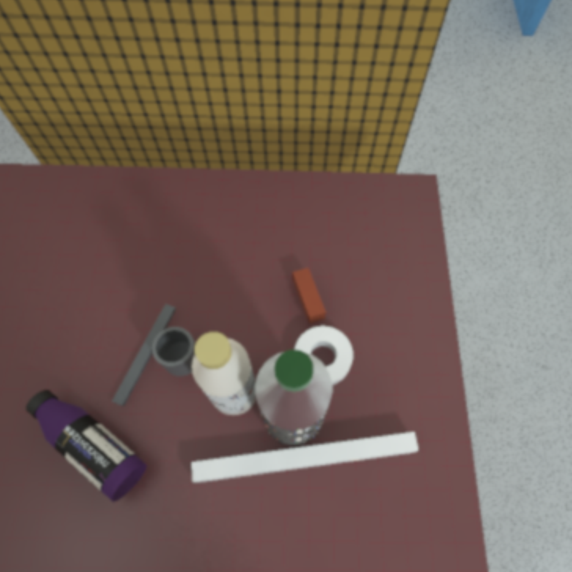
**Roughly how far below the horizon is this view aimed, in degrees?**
64 degrees

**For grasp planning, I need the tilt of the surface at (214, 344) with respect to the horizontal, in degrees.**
0 degrees

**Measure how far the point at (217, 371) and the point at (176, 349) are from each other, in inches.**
6.6 in

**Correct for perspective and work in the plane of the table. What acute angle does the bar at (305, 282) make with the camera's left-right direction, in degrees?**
72 degrees

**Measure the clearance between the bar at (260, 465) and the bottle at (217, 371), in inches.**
1.9 in

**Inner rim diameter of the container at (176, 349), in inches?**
1.5 in

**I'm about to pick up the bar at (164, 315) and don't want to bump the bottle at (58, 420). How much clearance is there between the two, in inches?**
1.0 in

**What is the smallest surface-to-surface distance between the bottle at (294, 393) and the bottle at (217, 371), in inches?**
0.6 in

